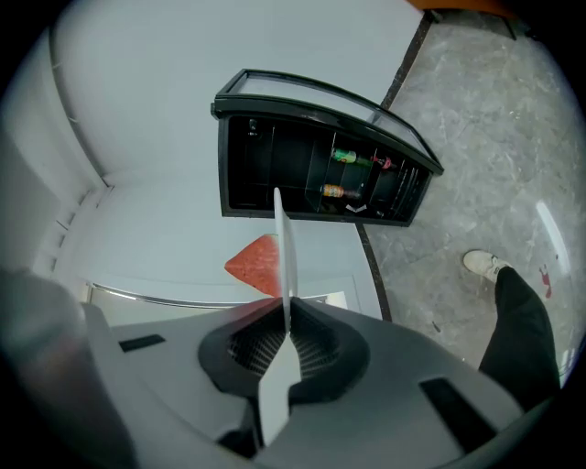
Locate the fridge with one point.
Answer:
(275, 169)

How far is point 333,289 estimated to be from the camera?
82.5 centimetres

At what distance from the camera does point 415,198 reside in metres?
0.625

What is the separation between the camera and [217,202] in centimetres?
99.5

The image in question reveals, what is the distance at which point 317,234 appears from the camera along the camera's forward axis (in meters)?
1.017

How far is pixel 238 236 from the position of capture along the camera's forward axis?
2.933ft

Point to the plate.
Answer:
[286, 256]

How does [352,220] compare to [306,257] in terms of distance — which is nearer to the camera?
[352,220]

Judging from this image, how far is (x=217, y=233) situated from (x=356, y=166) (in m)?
0.950

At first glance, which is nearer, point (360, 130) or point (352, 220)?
point (360, 130)

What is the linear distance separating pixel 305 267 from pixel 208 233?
27.46 inches

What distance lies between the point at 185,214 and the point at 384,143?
1262 millimetres

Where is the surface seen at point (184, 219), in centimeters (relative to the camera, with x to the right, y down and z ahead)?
(-80.8, -9.9, 87.8)

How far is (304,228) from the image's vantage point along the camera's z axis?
1.019 metres

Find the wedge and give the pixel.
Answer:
(256, 263)

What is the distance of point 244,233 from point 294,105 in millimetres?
783

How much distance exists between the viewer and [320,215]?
0.569 meters

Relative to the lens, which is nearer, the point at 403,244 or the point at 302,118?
the point at 302,118

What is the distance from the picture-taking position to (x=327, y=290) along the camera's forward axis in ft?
2.677

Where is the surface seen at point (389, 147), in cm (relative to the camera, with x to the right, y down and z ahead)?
(36.4, -31.8, 40.8)
